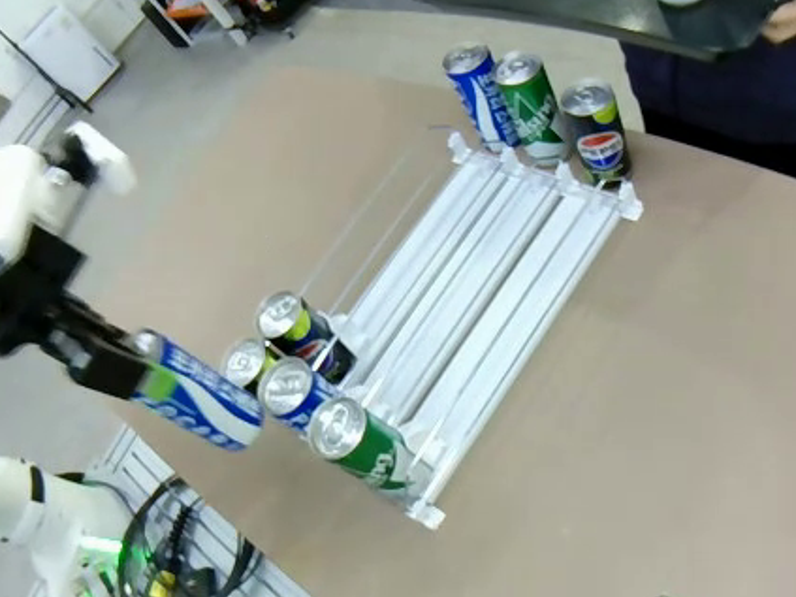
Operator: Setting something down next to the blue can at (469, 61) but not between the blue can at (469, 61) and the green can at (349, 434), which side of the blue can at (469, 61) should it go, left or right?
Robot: right
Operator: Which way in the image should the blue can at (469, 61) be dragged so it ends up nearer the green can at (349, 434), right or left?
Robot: left
